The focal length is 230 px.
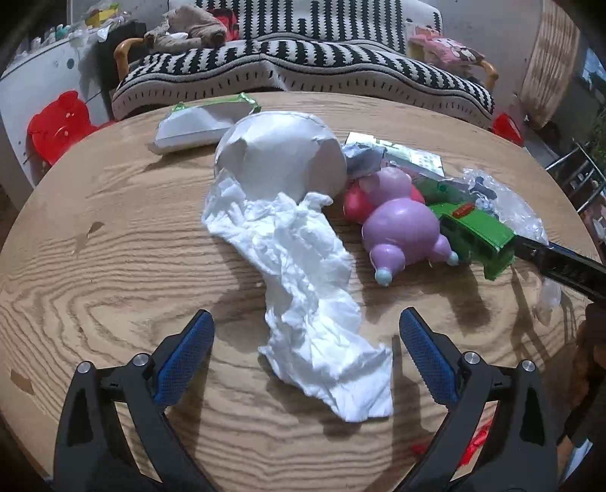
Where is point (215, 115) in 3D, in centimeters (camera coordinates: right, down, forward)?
(-8.9, -13.0, 19.5)

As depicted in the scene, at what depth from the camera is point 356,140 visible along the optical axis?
0.691 feet

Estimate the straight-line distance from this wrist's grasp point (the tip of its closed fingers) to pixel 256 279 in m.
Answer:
0.031

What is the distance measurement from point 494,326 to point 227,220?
18.5 cm

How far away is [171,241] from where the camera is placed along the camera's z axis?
145mm

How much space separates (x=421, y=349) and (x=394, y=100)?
0.882 metres

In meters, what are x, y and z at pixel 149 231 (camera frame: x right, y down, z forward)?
(-0.118, -0.010, 0.149)

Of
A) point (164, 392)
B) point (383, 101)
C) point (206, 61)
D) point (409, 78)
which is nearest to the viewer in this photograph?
point (164, 392)

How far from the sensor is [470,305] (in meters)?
0.128

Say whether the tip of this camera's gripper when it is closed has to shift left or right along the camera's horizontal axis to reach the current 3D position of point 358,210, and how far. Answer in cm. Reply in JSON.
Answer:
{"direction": "right", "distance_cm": 3.3}

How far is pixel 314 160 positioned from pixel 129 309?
0.145 m

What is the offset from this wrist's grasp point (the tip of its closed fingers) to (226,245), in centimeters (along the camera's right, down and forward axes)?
(-5.0, -3.4, 1.5)

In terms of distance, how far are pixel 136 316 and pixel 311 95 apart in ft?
1.219

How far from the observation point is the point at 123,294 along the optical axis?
4.62 inches

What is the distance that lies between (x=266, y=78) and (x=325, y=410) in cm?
81.1

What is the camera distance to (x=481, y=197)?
0.484 feet

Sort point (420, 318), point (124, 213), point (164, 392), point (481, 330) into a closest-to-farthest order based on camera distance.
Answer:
point (164, 392) → point (420, 318) → point (481, 330) → point (124, 213)

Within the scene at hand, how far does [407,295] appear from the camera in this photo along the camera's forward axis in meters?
0.132

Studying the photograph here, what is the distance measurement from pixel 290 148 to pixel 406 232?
7.7cm

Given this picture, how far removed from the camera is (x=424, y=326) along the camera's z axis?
89 millimetres

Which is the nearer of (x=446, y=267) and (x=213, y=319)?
(x=213, y=319)

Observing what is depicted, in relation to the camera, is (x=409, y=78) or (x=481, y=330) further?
(x=409, y=78)

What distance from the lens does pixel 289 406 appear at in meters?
0.093

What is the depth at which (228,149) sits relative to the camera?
0.114m

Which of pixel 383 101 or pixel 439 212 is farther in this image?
pixel 383 101

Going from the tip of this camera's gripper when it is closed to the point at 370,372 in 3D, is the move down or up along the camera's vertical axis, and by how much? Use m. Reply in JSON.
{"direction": "down", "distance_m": 0.025}

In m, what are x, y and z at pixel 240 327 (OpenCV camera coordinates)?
(-0.034, 0.044, 0.116)
